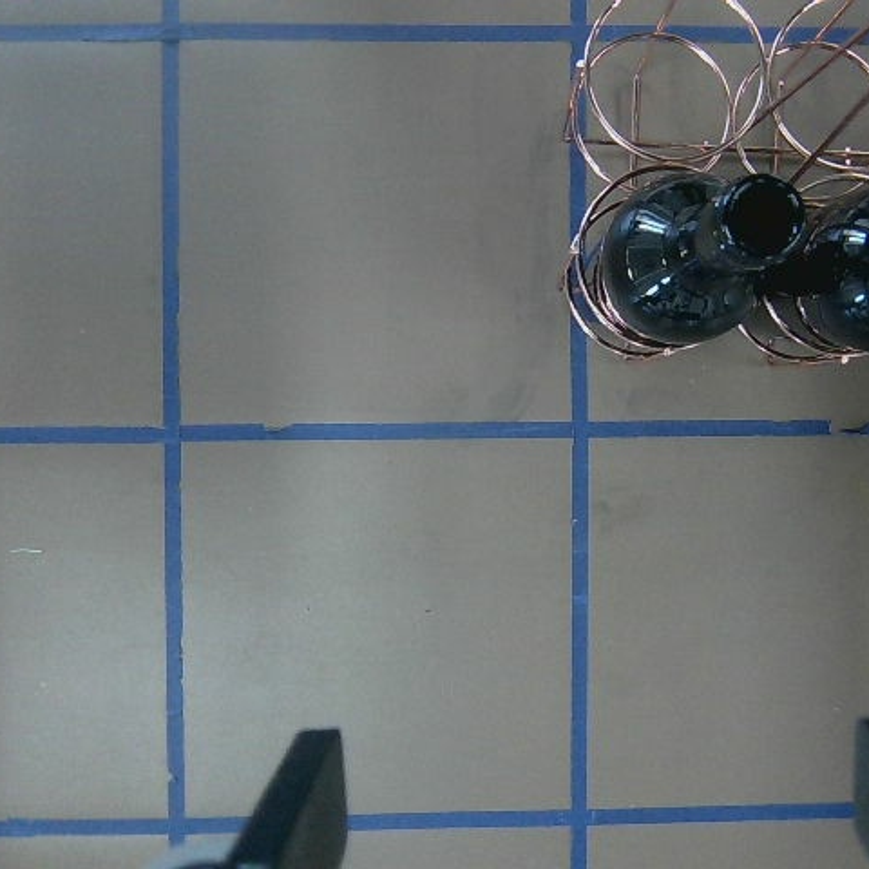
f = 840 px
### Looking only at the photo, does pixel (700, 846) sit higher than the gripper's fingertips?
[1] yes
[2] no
2

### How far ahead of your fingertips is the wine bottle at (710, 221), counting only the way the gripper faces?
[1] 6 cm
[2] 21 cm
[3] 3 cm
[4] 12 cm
4

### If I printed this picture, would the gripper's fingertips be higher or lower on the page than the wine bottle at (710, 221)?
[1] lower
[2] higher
1

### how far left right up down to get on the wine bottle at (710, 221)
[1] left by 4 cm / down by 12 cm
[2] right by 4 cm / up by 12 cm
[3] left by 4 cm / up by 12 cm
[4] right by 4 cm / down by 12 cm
2

